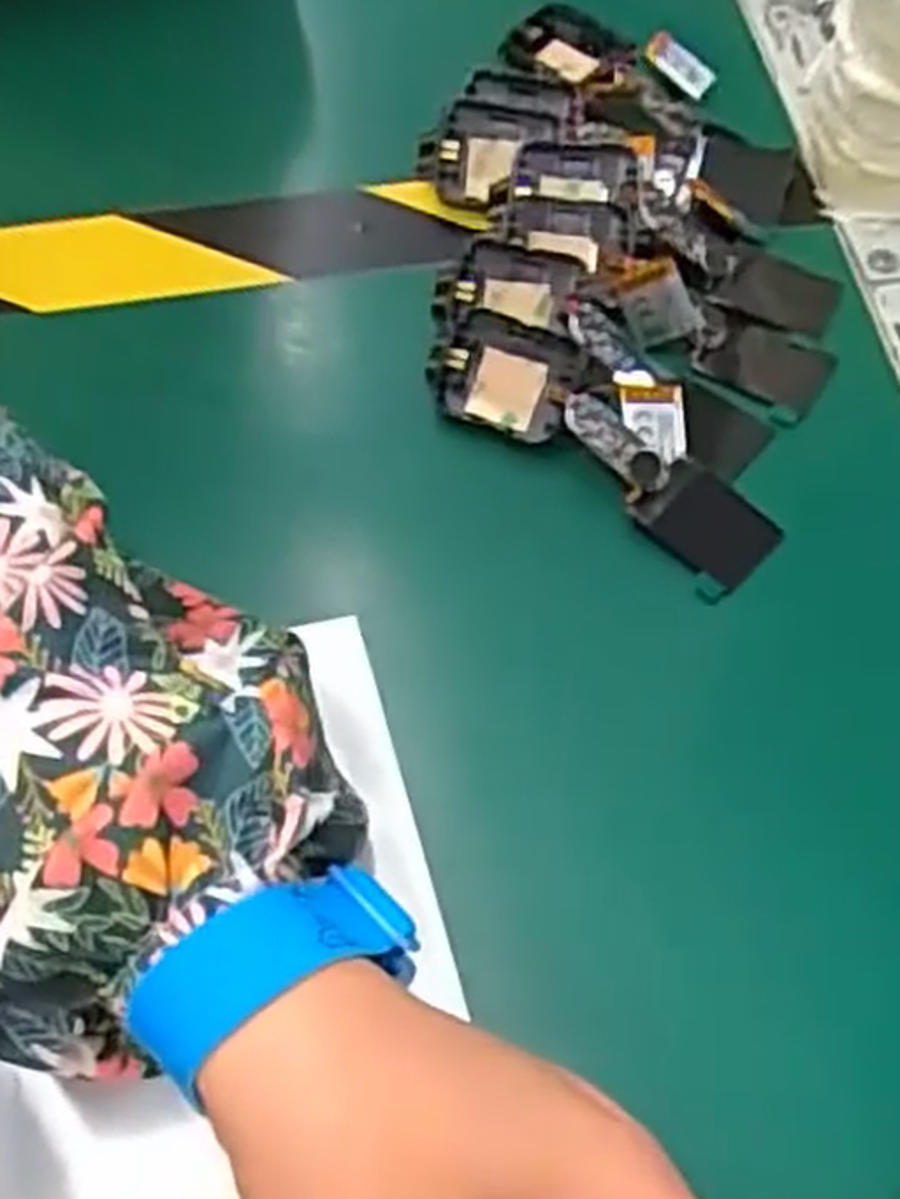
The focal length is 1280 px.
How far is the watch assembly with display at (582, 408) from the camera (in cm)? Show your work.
Edges: (440, 334), (767, 556)
True size ≈ 11.3 cm
Size in the image = √((767 - 440)² + (556 - 334)²) = 395 px
Depth = focal length · true size / size in the image = 1280 · 11.3 / 395 = 36.6 cm
